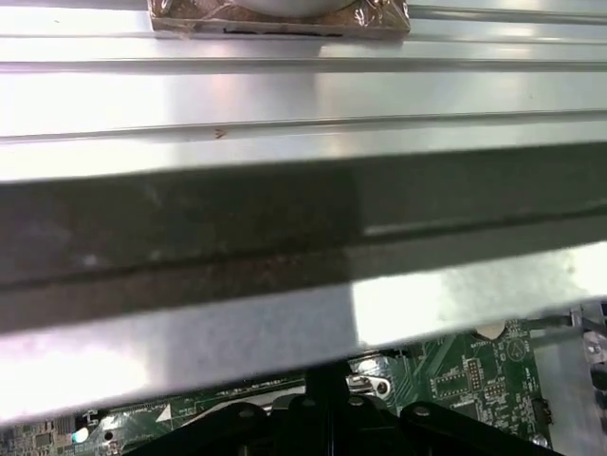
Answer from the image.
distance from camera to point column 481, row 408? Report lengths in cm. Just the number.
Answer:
20.1
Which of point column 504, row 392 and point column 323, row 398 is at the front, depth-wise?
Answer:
point column 323, row 398
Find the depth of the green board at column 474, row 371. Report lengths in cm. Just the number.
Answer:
20.3
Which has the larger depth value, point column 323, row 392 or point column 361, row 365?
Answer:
point column 361, row 365
